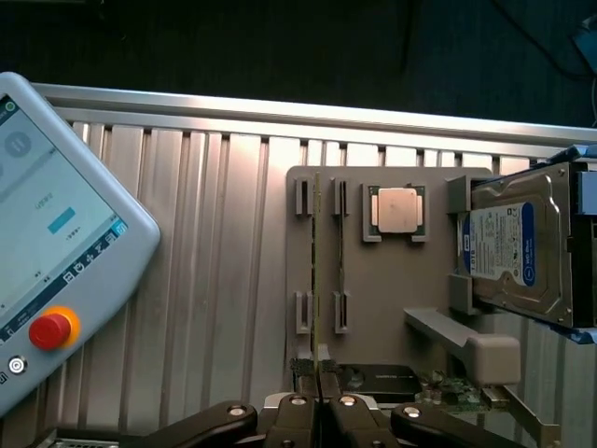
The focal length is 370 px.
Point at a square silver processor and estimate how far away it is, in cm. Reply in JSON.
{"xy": [398, 207], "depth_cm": 35.1}
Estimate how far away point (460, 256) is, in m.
0.349
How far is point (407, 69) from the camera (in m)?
1.264
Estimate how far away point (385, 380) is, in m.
0.304
